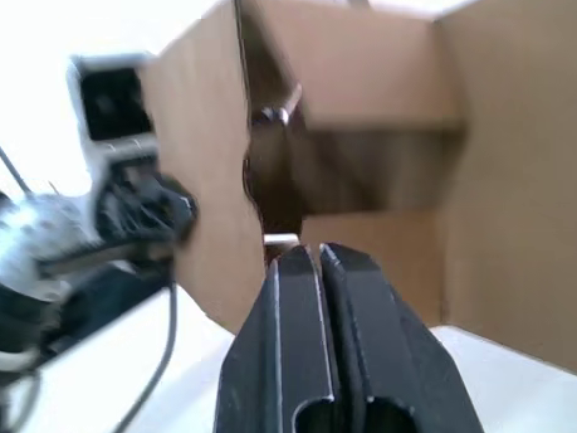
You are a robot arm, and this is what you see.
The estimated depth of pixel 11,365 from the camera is 29.8 cm.
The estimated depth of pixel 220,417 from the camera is 5.9 cm.
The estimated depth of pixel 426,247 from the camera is 13.0 cm.
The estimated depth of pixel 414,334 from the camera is 6.7 cm.
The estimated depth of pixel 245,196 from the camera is 12.6 cm.
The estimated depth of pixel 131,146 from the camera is 24.3 cm.
